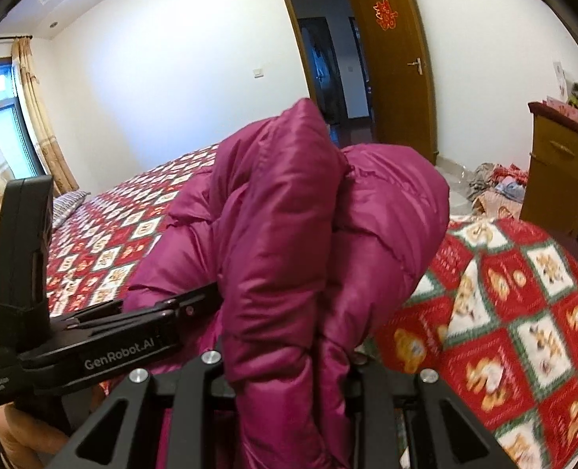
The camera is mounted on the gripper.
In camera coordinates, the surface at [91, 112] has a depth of 1.416 meters.
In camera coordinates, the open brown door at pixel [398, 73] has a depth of 1.635 meters.
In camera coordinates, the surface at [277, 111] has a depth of 1.953 meters.
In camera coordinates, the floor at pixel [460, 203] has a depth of 1.288 meters.
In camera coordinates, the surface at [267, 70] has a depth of 1.740 meters.
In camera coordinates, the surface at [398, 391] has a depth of 0.063 meters.
